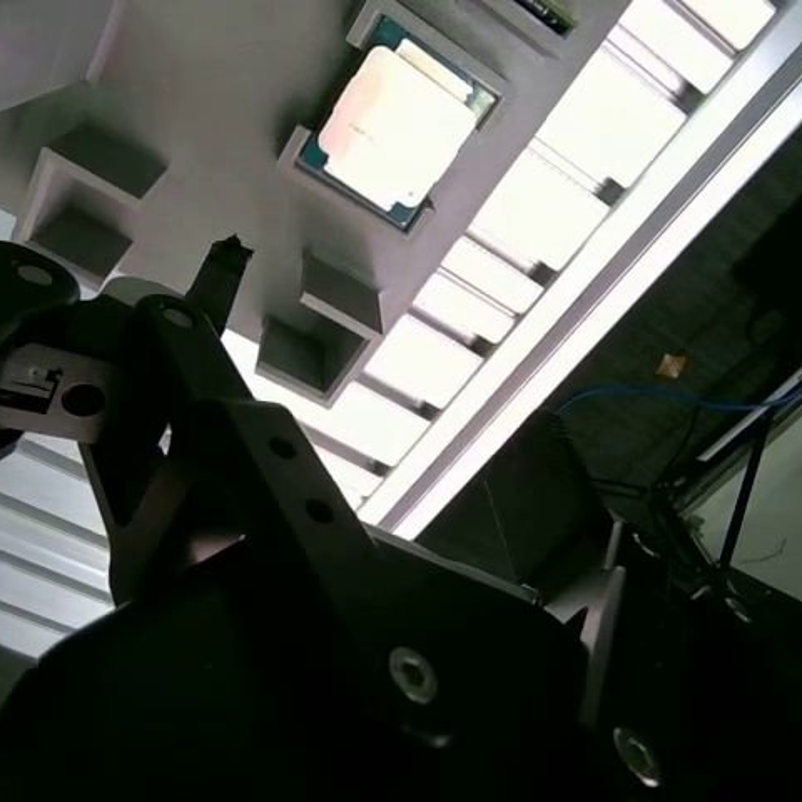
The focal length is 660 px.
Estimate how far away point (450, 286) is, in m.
0.273
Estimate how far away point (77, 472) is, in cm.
32.6
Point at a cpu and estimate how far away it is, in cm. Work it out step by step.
Pixel: (400, 109)
Edge pixels: (348, 192), (438, 57)
Size in pixels = sqrt((438 - 348)**2 + (192 - 57)**2) = 162 px
Actual size ~ 5.1 cm
Depth = focal length * actual size / size in pixels = 660 * 5.1 / 162 = 20.8 cm
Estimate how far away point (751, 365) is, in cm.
122.7
